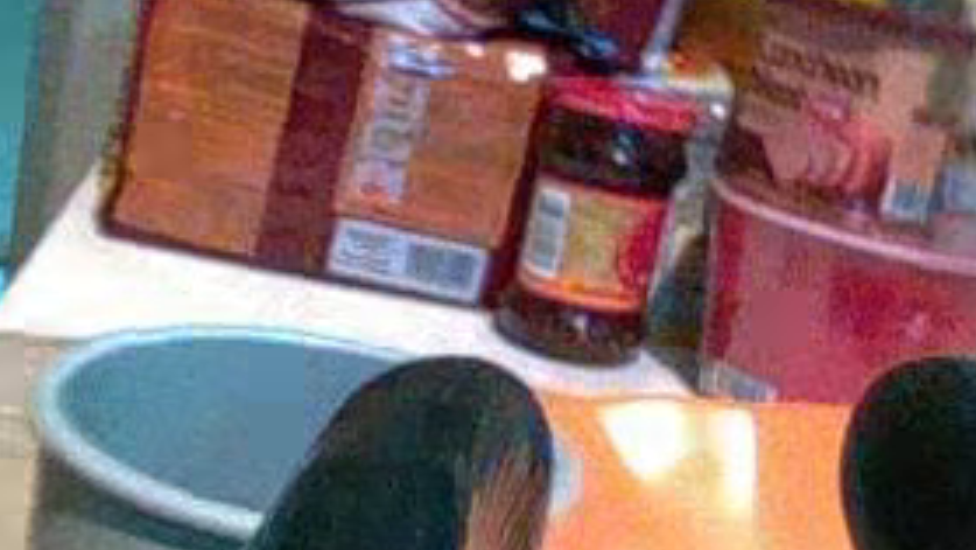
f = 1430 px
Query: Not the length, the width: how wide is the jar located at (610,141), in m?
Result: I'd put it at 0.052 meters.
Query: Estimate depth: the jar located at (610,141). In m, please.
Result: About 0.535 meters.
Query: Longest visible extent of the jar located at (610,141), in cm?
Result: It's 10.7 centimeters long.
